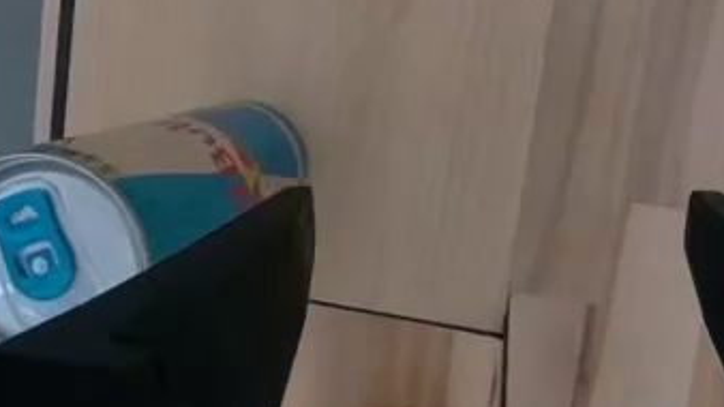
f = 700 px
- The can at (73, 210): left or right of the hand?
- left
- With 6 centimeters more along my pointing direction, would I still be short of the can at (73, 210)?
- no
